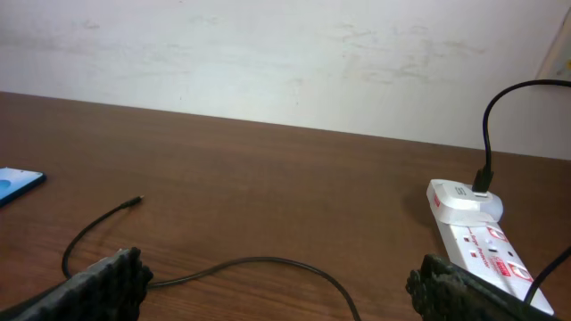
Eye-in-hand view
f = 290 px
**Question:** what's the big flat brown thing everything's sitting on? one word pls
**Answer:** Table

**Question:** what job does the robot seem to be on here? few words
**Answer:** Probably handling or plugging in cables

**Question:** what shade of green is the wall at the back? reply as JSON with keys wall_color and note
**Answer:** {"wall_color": "white", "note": "The wall isn't green, it's an off-white with some scuffs."}

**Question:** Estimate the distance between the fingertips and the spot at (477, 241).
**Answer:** Approximately 12.1 in

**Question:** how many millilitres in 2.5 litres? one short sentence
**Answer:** 2.5 litres is 2500 millilitres.

